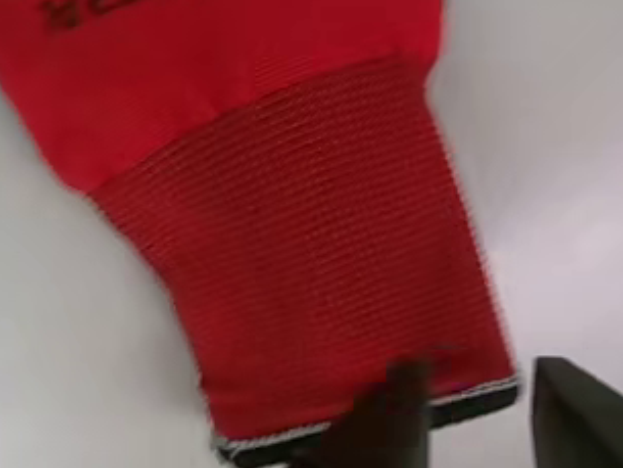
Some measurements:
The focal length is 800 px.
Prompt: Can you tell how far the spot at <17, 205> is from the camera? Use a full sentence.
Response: From the viewpoint of this photo, the spot at <17, 205> is 7.5 inches away.

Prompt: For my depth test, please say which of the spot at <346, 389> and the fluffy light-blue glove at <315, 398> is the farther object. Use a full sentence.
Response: I can't see the fluffy light-blue glove here.

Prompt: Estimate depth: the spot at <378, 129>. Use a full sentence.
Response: The spot at <378, 129> is at a depth of 6.8 inches.

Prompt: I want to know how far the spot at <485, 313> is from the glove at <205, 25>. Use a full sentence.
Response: The distance from the spot at <485, 313> to the glove at <205, 25> is 3.5 inches.

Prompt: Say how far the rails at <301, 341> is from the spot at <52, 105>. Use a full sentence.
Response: I can't see the rails here.

